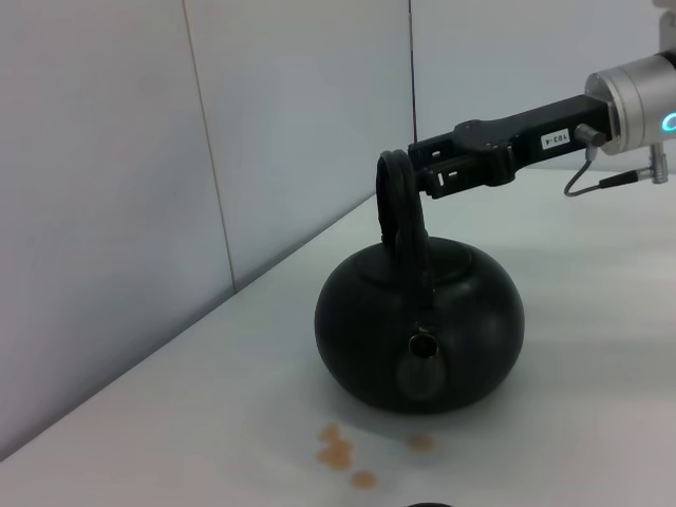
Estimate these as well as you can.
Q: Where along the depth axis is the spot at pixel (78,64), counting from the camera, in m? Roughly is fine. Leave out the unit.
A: 0.44
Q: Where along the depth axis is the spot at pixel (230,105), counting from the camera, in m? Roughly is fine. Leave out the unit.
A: 0.58
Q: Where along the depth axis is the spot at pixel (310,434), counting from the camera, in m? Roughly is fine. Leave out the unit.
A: 0.40
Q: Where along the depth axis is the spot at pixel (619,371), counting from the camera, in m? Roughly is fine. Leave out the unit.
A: 0.42
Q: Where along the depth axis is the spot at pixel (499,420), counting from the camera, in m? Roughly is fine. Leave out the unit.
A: 0.39
